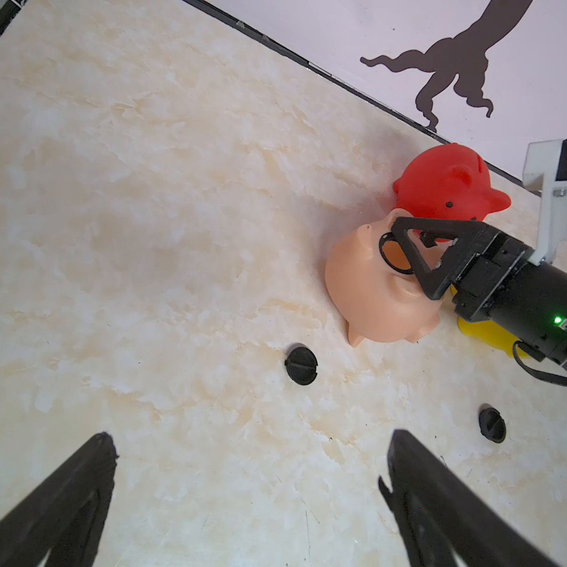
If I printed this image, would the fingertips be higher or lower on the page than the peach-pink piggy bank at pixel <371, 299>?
lower
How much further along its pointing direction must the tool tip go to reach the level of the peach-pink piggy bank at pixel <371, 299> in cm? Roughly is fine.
19cm
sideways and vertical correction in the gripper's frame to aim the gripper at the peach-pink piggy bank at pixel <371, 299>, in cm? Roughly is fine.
11cm to the right / 7cm down
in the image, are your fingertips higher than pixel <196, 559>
yes
